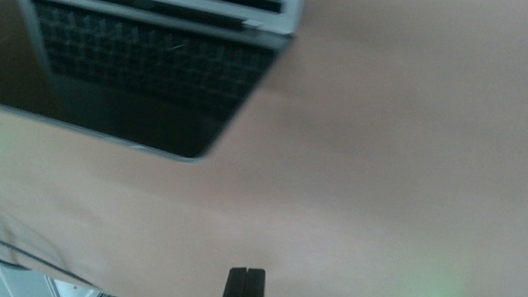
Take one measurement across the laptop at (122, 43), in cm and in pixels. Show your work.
True size ≈ 20.0 cm
Opposite edges: (31, 43), (288, 43)
Size in the image = 288 - 31 = 257 px
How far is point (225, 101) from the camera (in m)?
0.231
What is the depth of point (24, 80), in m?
0.218
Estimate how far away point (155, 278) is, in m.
0.632
